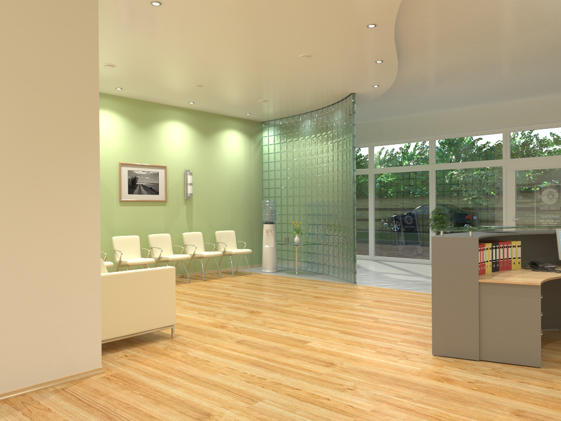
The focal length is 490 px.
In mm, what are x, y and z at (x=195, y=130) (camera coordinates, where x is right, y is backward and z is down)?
(-1730, -9866, -1630)

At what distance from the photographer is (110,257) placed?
27.8ft

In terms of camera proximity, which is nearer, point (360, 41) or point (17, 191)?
point (17, 191)

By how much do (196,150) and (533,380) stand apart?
758 centimetres

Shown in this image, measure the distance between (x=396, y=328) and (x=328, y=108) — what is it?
17.5 feet

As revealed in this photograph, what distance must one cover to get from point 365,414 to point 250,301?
13.0 feet

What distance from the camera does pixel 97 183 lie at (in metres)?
3.97

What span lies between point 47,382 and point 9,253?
103cm

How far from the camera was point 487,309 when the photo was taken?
4197 mm

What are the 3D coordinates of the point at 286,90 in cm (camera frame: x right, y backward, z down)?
(11, -831, -205)

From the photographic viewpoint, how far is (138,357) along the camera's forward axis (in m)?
4.41

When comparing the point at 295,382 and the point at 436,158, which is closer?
the point at 295,382

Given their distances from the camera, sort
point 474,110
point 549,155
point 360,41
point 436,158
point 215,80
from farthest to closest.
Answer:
point 436,158 → point 474,110 → point 549,155 → point 215,80 → point 360,41

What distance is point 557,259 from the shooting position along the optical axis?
17.3 feet

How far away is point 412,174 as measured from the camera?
11.7 metres

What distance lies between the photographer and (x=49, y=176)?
369 cm

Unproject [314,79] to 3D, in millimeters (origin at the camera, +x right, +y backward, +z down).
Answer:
(528, -7610, -2047)

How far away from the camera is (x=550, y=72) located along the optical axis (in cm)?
782

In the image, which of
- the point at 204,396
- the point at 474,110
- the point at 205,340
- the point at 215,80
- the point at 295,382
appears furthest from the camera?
the point at 474,110

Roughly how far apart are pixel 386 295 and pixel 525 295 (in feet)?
11.2

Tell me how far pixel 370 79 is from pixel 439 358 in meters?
4.74

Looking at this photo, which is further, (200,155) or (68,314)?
(200,155)

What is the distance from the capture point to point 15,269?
3.51m
